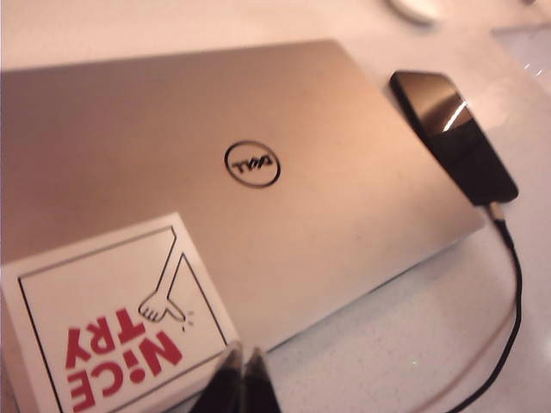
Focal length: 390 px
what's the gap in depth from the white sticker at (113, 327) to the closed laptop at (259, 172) 0.079 metres.
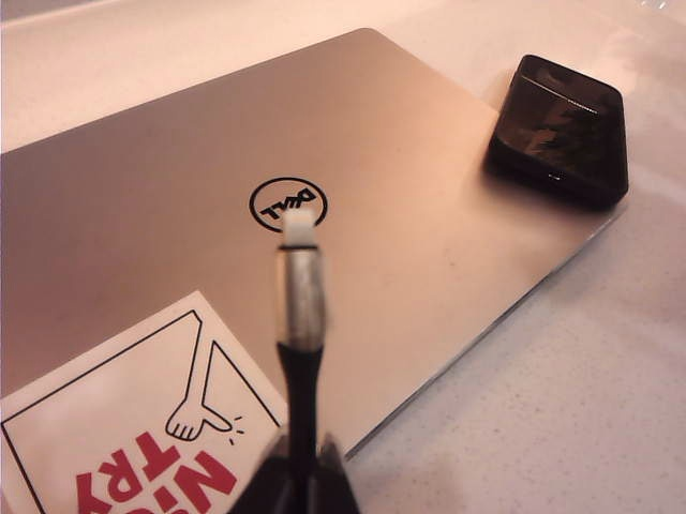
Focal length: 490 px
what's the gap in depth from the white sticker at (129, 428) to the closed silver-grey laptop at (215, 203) 0.069 metres.
